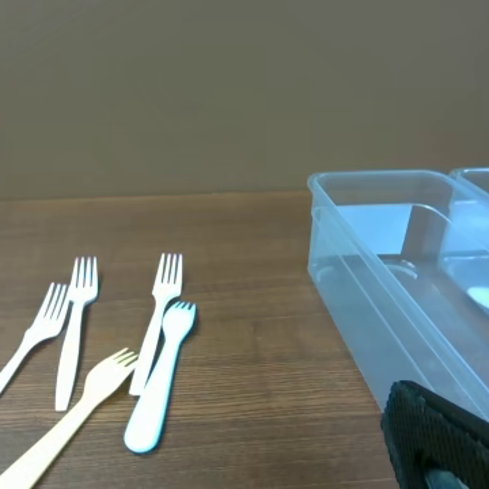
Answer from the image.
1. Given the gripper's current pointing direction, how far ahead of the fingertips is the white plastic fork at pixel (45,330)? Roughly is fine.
About 0.23 m.
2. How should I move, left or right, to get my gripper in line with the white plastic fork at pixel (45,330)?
Easy: left.
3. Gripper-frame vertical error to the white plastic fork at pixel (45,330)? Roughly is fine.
The gripper should go 0.16 m down.
